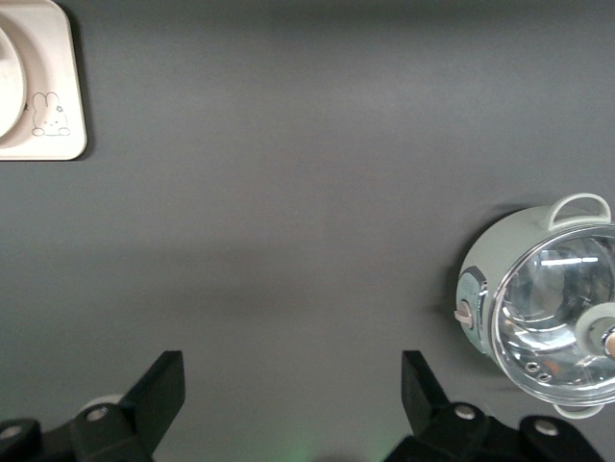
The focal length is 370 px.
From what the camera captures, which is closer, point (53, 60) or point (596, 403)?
point (596, 403)

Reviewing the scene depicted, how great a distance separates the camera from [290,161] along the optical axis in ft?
1.831

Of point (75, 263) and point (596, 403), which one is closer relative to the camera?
point (596, 403)

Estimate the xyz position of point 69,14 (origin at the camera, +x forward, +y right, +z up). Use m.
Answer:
(0.525, -0.342, 0.309)

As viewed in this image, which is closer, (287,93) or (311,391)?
(287,93)

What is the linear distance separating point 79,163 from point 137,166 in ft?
0.308

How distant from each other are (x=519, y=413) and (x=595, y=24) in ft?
2.004

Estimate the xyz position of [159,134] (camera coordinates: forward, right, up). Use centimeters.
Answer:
(55.8, -22.7, 14.8)

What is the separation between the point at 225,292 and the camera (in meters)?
0.614

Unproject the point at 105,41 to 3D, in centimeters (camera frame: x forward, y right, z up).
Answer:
(53.1, -29.5, 27.4)

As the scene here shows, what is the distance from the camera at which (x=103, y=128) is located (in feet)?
1.837

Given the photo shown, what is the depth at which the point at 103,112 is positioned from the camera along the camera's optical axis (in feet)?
1.817

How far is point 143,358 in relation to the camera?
2.132ft

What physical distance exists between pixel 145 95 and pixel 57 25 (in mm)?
151

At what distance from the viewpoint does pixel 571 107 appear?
0.521m

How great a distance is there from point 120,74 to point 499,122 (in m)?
0.555

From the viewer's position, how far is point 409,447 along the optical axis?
0.085 metres

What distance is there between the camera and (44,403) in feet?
2.234

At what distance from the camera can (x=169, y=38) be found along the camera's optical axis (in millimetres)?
525

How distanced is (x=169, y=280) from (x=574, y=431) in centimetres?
60.0

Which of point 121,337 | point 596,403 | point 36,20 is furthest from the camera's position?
point 121,337

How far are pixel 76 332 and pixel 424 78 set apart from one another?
2.300 feet

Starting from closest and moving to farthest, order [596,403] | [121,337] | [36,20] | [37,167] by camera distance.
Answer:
[596,403], [36,20], [37,167], [121,337]
